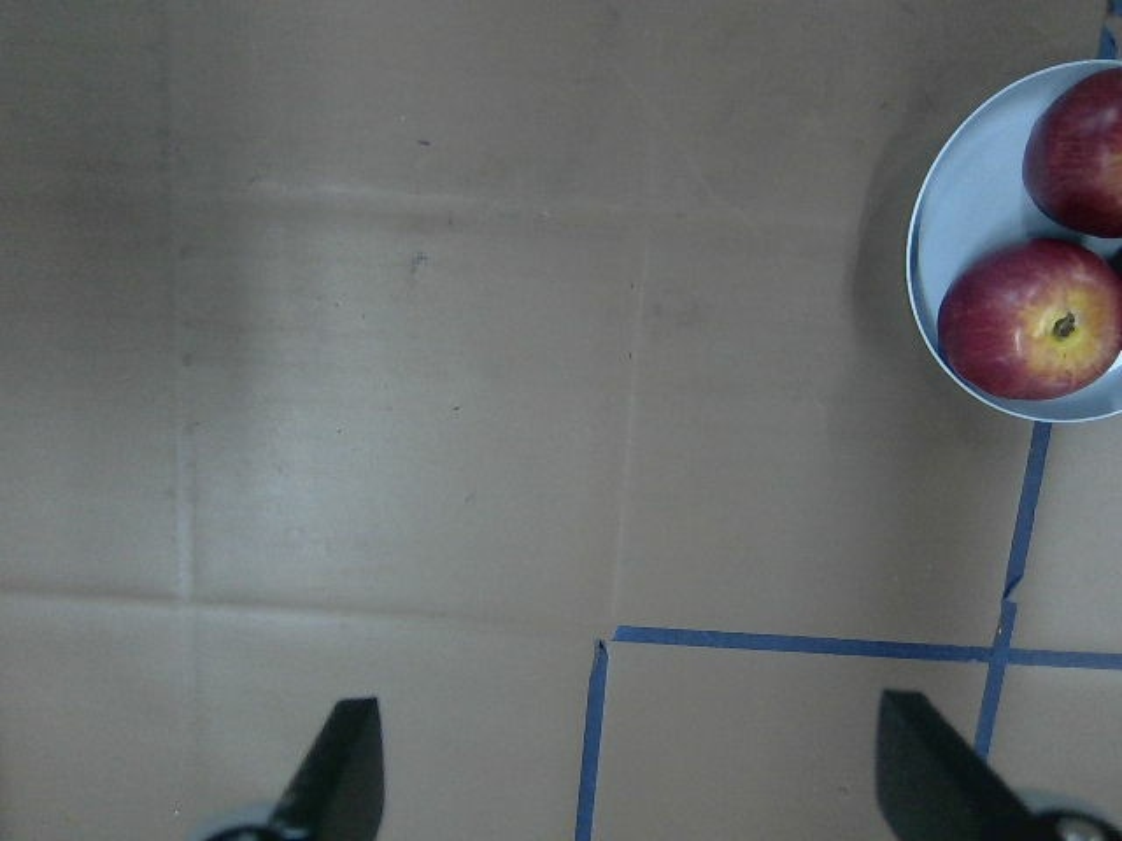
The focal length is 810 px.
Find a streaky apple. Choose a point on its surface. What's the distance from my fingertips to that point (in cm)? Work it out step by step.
Where the fingertips would meet: at (625, 715), depth ≈ 16.0 cm
Streaky apple: at (1029, 319), depth ≈ 37.6 cm
Forward = object depth − fingertip depth = 37.6 − 16.0 = 21.6 cm
Right of the fingertips ≈ 20.4 cm
Down from the fingertips ≈ -10.6 cm
Total distance = √(forward² + right² + down²) = √(21.6² + 20.4² + (-10.6)²) = 31.5 cm
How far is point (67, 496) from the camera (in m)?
0.460
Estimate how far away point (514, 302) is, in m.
0.441
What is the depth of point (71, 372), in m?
0.447
